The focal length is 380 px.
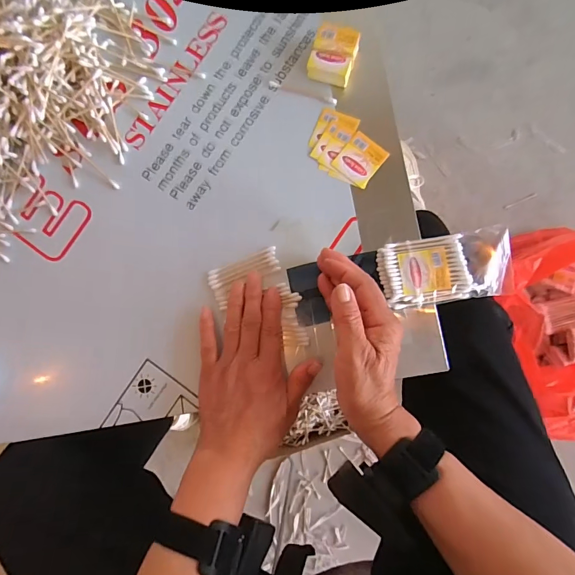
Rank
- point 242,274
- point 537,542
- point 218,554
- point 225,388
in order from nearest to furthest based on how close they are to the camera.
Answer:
point 537,542
point 218,554
point 225,388
point 242,274

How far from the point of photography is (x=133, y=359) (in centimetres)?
38.3

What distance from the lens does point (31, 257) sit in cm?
39.8

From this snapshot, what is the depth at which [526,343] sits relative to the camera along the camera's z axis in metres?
0.603

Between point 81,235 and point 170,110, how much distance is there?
16.1cm

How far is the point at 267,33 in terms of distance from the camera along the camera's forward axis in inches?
15.61

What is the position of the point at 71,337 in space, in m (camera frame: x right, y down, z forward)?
(-0.223, 0.052, 0.393)

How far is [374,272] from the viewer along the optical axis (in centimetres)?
36.9

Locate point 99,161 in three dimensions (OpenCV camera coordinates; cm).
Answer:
(-19.8, -13.2, 39.9)

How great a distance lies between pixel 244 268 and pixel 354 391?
161 millimetres

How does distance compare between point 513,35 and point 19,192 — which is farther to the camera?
point 513,35

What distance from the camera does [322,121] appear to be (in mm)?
384

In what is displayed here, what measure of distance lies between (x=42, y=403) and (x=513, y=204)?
89.2 cm

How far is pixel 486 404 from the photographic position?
1.158ft

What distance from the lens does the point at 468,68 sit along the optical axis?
877mm

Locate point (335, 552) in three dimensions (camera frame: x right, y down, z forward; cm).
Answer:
(9.6, 53.4, 76.8)

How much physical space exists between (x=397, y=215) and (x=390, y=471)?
0.744ft

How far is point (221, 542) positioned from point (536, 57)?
3.623 ft

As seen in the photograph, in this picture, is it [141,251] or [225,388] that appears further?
[141,251]

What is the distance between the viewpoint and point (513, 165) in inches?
32.76

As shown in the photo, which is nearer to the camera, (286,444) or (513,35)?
(286,444)

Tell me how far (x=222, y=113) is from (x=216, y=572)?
40.6 centimetres

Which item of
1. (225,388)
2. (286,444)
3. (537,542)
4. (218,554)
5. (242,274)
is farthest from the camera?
(286,444)
